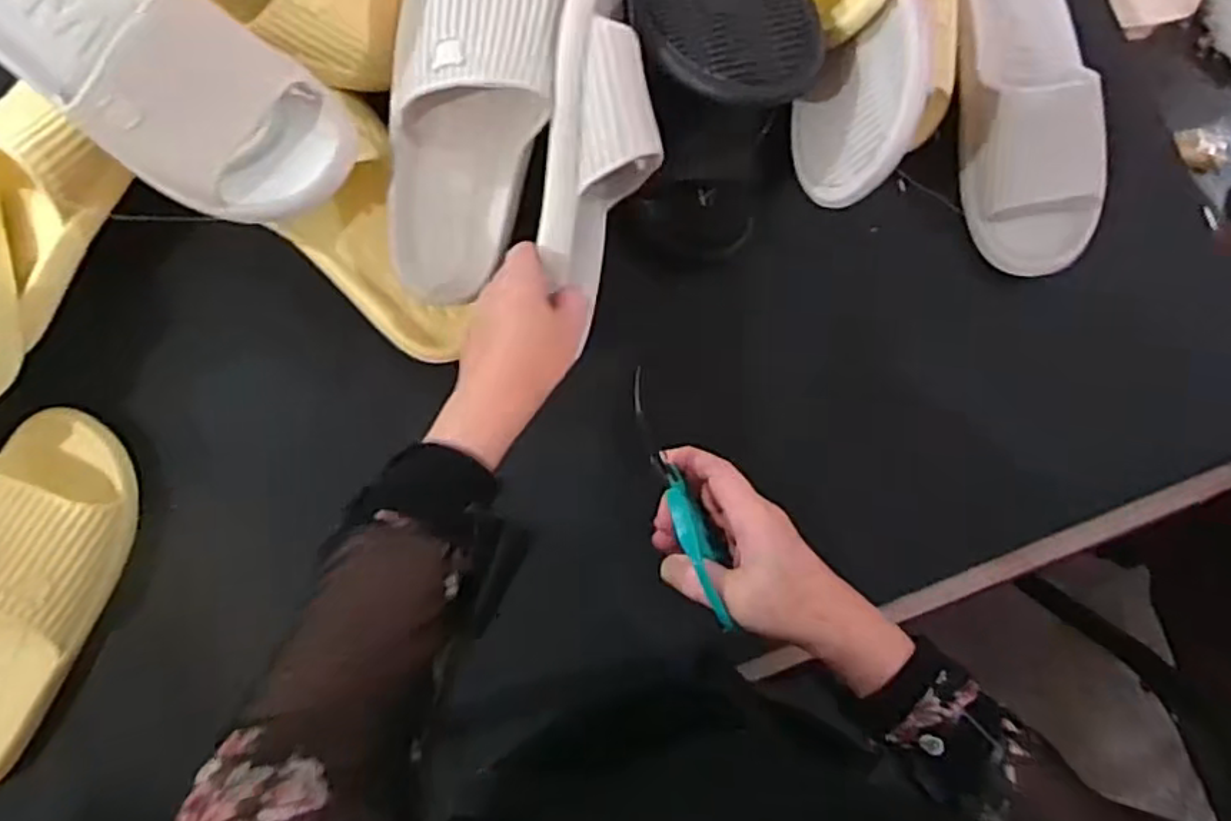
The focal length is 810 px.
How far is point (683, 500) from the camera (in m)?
0.471
